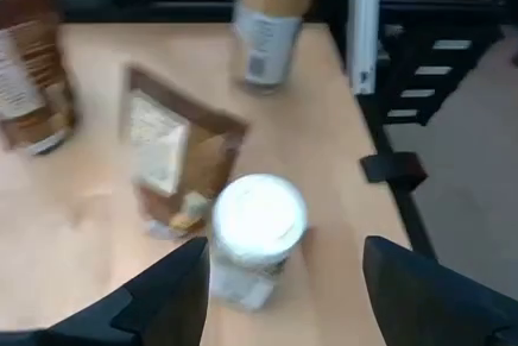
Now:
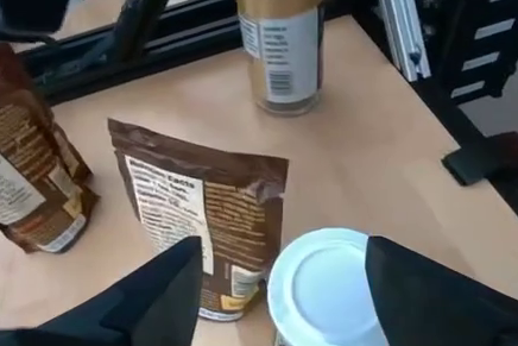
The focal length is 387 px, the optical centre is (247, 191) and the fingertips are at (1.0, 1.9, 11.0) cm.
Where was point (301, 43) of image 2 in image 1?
[280, 39]
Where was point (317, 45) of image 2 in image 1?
[291, 45]
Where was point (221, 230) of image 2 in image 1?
[189, 163]
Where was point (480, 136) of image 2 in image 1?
[390, 149]
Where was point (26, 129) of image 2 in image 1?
[44, 43]
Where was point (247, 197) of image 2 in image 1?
[216, 145]
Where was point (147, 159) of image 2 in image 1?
[154, 98]
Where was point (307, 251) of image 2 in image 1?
[249, 187]
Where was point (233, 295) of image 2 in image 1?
[185, 214]
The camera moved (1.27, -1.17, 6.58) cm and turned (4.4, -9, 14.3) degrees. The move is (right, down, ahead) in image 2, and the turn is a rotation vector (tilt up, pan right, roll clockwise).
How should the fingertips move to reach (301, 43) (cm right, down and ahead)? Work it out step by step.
Match in image 1: (280, 39)
Lens distortion: small
Corrected for the turn = (280, 39) rotated by (-4.4, 9, -14.3) degrees = (305, 59)
Parallax in y = 59 − 43 = 16 px
Pixels from centre = 59 − 191 = -132 px
Depth = (focal length × move down − pixels from centre × move ahead) / parallax = (387 × (-1.17) − (-132) × 6.58) / 16 = (-452.79 − (-868.56)) / 16 = 415.77 / 16 = 26.0 cm
Right of the camera = (x − centre x) × depth / focal length = (301 − 247) × 26.0 / 387 = 3.6 cm
Down from the camera = (y − centre y) × depth / focal length = (43 − 191) × 26.0 / 387 = -9.9 cm
From the fingertips = (right, down, depth) − fingertips = (3.6, -9.9, 26.0) − (1.0, 1.9, 11.0) = (2.6, -11.8, 15.0) cm
Would closing now pinch that exact spot? no
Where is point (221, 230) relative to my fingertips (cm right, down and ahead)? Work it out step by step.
Match in image 1: (189, 163)
Lens distortion: small
Corrected for the turn = (189, 163) rotated by (-4.4, 9, -14.3) degrees = (248, 200)
Parallax in y = 200 − 230 = -30 px
Pixels from centre = 200 − 191 = 9 px
Depth = (focal length × move down − pixels from centre × move ahead) / parallax = (387 × (-1.17) − 9 × 6.58) / (-30) = (-452.79 − 59.22) / (-30) = -512.01 / (-30) = 17.1 cm
Right of the camera = (x − centre x) × depth / focal length = (221 − 247) × 17.1 / 387 = -1.1 cm
Down from the camera = (y − centre y) × depth / focal length = (230 − 191) × 17.1 / 387 = 1.7 cm
From the fingertips = (right, down, depth) − fingertips = (-1.1, 1.7, 17.1) − (1.0, 1.9, 11.0) = (-2.1, -0.2, 6.1) cm
Would closing now pinch that exact spot? no
